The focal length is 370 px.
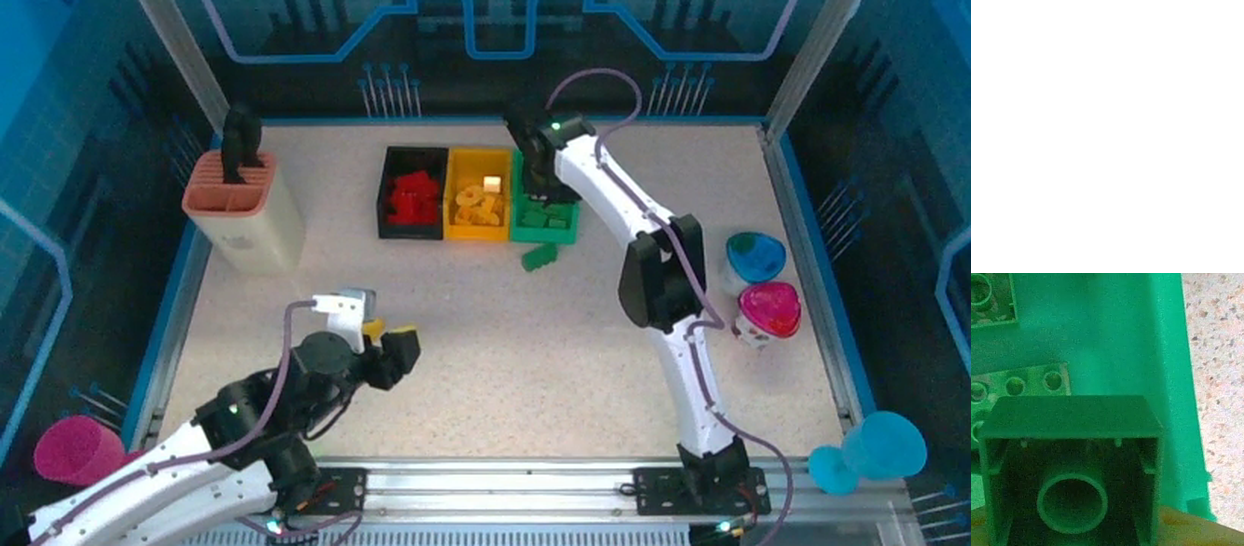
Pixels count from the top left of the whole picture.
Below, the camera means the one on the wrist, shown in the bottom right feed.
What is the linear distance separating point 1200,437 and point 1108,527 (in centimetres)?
4.3

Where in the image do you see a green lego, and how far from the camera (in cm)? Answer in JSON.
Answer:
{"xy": [1072, 468], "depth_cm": 6.9}

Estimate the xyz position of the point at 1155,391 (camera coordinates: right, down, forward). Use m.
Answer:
(0.014, -0.006, 0.114)

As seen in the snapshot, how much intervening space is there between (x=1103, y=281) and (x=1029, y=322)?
0.135 feet

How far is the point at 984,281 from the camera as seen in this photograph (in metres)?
0.14

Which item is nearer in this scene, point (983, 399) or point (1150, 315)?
point (1150, 315)

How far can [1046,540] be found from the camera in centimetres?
7.6

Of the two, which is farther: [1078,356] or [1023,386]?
[1078,356]

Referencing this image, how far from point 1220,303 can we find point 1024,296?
0.324 ft

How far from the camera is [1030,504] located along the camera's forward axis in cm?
8.0

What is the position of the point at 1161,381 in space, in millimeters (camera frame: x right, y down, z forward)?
(15, -8, 107)

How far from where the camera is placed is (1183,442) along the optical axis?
0.11 metres

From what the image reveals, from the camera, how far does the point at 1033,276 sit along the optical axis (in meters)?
0.16

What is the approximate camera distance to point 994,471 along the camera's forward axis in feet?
0.21

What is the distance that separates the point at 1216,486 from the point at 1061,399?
0.14m

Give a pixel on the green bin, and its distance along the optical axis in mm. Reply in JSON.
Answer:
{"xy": [1160, 300], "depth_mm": 103}

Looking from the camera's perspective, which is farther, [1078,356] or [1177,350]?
[1078,356]

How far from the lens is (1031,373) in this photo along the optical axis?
0.15 m

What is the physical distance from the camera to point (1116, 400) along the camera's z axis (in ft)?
0.26
